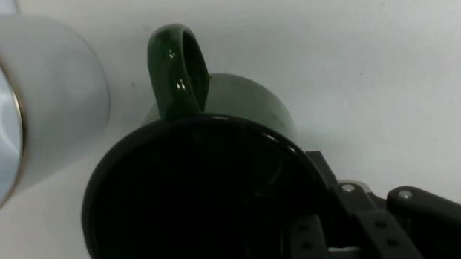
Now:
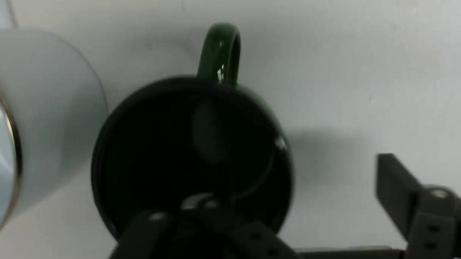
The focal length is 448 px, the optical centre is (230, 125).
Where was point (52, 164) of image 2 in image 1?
[57, 139]
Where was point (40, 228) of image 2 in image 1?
[46, 209]
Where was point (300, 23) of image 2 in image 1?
[292, 2]
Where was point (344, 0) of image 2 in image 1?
out of view
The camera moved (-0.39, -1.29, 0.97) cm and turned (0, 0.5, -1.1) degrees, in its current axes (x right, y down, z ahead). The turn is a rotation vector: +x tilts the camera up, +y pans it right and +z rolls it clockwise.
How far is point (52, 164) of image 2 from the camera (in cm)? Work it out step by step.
In image 1: (57, 139)
Lens distortion: small
Without the rotation = (57, 139) rotated by (0, -0.5, 1.1) degrees = (52, 136)
Parallax in y = 136 - 164 = -28 px
Pixels from centre = 136 - 125 = 11 px
Depth = (focal length · move down - pixels from centre · move ahead) / parallax = (448 · (-1.29) - 11 · 0.97) / (-28) = (-577.92 - 10.67) / (-28) = -588.59 / (-28) = 21.0 cm
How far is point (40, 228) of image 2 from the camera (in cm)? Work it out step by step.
In image 1: (46, 209)
Lens distortion: small
Without the rotation = (46, 209) rotated by (0, -0.5, 1.1) degrees = (40, 206)
Parallax in y = 206 - 228 = -22 px
Pixels from centre = 206 - 125 = 81 px
Depth = (focal length · move down - pixels from centre · move ahead) / parallax = (448 · (-1.29) - 81 · 0.97) / (-22) = (-577.92 - 78.57) / (-22) = -656.49 / (-22) = 29.8 cm
